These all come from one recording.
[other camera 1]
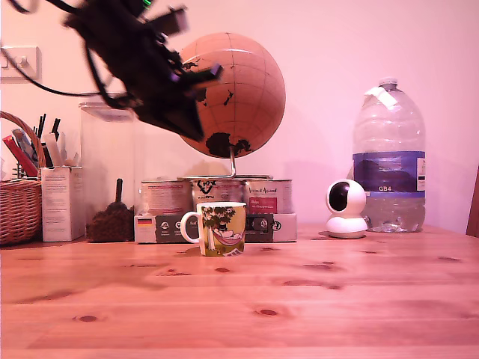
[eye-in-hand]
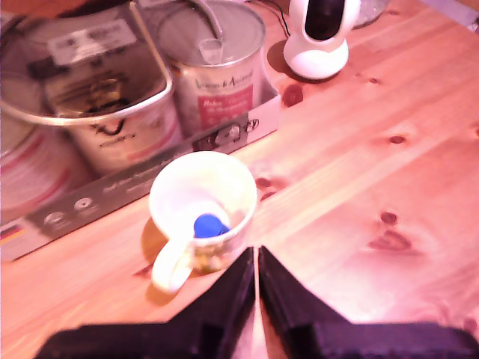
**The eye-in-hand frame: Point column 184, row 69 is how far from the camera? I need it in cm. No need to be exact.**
29 centimeters

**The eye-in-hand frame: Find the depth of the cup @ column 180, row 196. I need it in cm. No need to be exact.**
30 centimeters

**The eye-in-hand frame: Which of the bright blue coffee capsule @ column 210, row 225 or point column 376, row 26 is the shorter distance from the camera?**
the bright blue coffee capsule @ column 210, row 225

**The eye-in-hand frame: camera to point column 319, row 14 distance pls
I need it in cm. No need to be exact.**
38 centimeters

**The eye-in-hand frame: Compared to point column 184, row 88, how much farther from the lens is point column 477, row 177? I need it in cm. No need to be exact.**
5 centimeters

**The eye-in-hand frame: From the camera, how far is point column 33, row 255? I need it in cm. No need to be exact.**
32 centimeters

